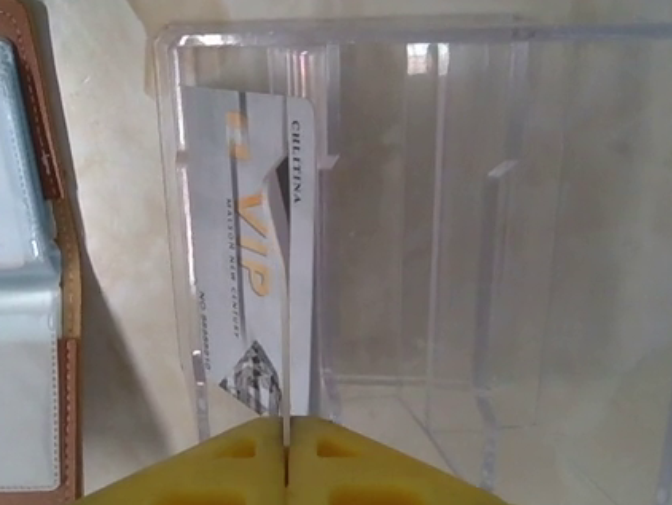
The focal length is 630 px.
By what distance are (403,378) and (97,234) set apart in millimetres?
103

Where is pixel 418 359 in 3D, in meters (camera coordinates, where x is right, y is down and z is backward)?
(0.025, 0.032, -0.195)

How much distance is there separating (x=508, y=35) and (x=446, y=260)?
0.207 ft

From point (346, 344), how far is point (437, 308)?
30mm

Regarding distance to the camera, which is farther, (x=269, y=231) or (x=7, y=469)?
(x=7, y=469)

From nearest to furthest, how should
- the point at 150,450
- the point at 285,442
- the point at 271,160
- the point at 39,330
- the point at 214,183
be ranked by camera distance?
the point at 285,442
the point at 271,160
the point at 214,183
the point at 39,330
the point at 150,450

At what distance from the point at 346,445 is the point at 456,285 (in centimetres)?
11.0

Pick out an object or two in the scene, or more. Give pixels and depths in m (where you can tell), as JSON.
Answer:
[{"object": "clear plastic tray", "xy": [524, 289]}, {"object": "pale credit card", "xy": [250, 255], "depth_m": 0.153}]

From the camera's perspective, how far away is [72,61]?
0.548 ft

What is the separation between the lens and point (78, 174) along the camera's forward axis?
0.587ft

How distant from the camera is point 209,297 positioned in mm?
175

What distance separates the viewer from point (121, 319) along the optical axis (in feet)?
0.639

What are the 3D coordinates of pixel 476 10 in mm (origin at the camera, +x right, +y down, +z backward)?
(36, -62, -159)

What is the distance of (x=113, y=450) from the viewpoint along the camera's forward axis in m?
0.212

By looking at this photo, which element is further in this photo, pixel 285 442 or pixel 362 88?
pixel 362 88

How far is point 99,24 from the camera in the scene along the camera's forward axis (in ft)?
0.537

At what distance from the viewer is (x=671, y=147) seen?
170mm

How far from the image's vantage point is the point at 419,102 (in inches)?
6.59
